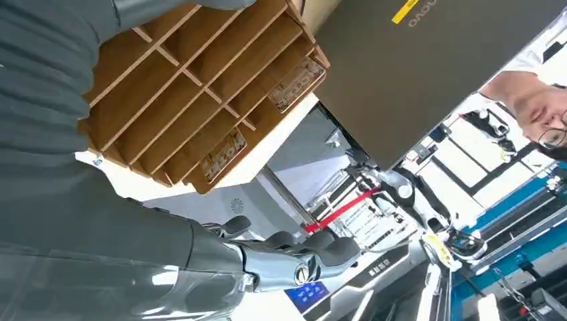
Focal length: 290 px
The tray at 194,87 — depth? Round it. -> 10 in
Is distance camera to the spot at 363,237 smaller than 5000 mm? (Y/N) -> N
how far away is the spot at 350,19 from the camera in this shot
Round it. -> 17 in
